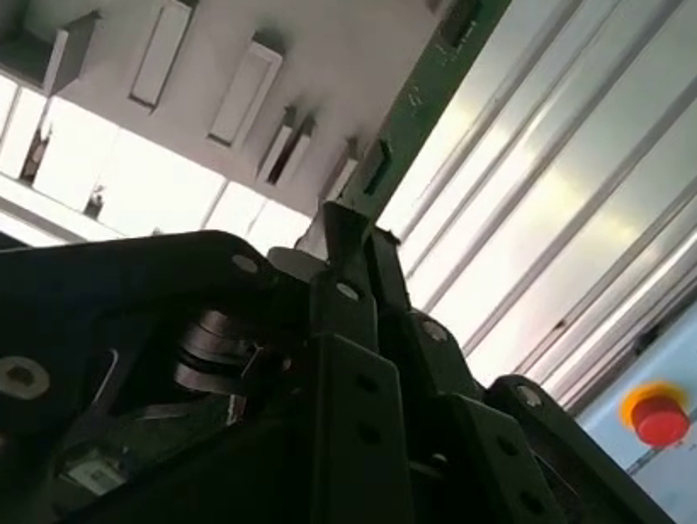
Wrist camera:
> what is distance of the surface at (181, 194) to the camera
(1) 0.22 m
(2) 0.38 m
2
> Checking: how far is the surface at (619, 301) from my camera right now?
(1) 0.19 m
(2) 0.09 m
(3) 0.04 m
(4) 0.41 m
4
> How far off is the surface at (580, 307) from whoever took this picture?
(1) 0.83 m
(2) 1.65 m
(3) 0.41 m
(4) 0.21 m
3
> Between the surface at (368, 11) and the surface at (483, 225), what's closest to the camera?
(1) the surface at (368, 11)
(2) the surface at (483, 225)
1
